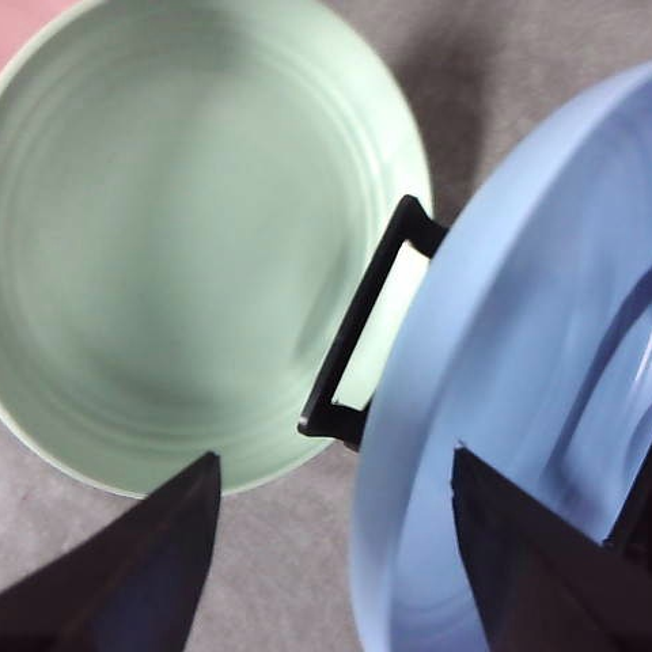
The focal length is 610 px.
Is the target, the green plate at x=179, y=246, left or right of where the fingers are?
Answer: left
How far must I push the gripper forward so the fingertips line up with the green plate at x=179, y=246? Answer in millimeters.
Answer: 142 millimeters
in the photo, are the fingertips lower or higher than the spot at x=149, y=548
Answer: higher
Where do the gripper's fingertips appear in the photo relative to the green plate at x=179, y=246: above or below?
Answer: below
